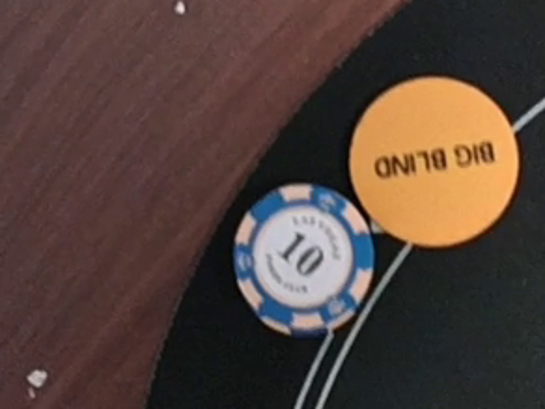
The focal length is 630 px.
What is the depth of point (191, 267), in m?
0.193
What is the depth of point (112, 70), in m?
0.210
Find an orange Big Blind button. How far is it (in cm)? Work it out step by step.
Position in the image: (433, 154)
Edges: (349, 161), (517, 161)
Size in the image = 517 - 349 = 168 px
True size ≈ 4.9 cm
Depth = focal length × true size / size in the image = 630 × 4.9 / 168 = 18.4 cm
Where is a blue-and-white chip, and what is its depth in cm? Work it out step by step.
Position in the image: (305, 243)
Edges: (304, 183), (304, 335)
Size in the image = 335 - 183 = 152 px
True size ≈ 4.3 cm
Depth = focal length × true size / size in the image = 630 × 4.3 / 152 = 17.8 cm
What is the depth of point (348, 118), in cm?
18.9
